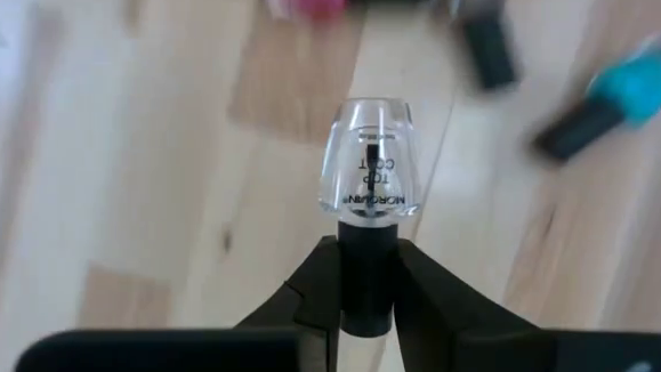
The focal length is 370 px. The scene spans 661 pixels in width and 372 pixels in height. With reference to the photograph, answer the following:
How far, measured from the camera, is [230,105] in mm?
155

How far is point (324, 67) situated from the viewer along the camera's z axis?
0.154m

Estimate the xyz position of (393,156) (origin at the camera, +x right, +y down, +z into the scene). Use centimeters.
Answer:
(1.5, -0.7, 8.7)

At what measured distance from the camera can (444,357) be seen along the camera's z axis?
0.062m

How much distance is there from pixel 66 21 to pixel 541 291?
232 millimetres

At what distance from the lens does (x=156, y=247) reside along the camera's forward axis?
0.508 ft

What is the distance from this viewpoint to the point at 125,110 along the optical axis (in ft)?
0.502

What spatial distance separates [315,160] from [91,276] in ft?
0.354

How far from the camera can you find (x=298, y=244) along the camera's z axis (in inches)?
6.19

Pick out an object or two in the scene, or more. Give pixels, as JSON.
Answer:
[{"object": "clear nail polish bottle", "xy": [371, 155]}]

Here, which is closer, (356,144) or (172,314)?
(356,144)

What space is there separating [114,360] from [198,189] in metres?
0.124

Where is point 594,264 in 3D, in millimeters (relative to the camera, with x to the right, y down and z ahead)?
(115, 34, 158)

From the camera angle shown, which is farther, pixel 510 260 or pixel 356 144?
pixel 510 260

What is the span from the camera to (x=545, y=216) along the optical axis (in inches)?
6.20

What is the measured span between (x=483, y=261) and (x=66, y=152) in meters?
0.182

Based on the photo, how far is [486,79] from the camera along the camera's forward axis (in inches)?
5.88
